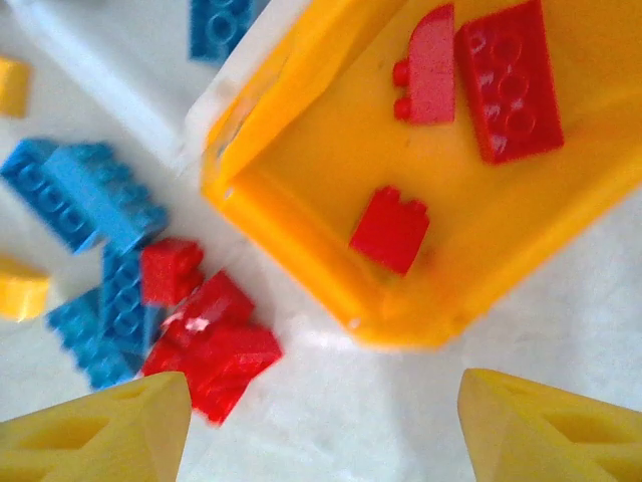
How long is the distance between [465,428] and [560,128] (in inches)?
5.68

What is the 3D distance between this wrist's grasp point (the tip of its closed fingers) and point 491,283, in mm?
84

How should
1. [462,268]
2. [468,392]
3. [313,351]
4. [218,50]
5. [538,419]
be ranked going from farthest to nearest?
[313,351]
[218,50]
[462,268]
[468,392]
[538,419]

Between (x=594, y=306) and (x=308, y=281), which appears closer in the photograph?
(x=308, y=281)

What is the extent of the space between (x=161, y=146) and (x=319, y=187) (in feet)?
0.274

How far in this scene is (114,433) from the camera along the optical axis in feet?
0.207

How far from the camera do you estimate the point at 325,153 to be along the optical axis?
21.4 centimetres

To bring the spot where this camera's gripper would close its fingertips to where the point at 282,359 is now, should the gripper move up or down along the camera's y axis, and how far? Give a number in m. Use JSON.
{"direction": "down", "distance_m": 0.042}

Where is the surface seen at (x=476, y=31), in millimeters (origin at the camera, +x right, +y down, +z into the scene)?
(70, -92, 171)

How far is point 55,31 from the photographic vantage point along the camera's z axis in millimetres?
177

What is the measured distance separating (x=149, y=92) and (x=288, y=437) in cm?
23.2

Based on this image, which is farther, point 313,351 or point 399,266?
point 313,351

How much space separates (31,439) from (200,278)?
17.8cm

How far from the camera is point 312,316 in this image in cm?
24.6

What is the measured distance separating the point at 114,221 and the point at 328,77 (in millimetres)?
136

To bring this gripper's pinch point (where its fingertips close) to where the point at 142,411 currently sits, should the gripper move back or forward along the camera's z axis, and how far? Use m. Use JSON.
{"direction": "back", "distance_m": 0.021}

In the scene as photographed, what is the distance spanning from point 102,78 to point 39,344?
0.209 m

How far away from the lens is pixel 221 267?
0.246m

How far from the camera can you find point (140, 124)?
185 mm

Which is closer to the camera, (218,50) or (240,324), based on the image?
(218,50)

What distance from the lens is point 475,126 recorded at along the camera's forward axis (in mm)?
196

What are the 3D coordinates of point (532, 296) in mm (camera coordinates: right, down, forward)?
(123, 31, 223)

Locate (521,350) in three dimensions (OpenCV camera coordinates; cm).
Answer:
(12.2, 6.4, 23.2)

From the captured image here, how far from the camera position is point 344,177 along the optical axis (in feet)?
0.706

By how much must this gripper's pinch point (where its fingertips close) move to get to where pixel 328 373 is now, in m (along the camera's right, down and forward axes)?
(0.006, 0.049, 0.162)

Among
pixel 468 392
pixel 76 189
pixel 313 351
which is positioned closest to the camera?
pixel 468 392

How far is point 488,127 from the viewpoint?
0.589ft
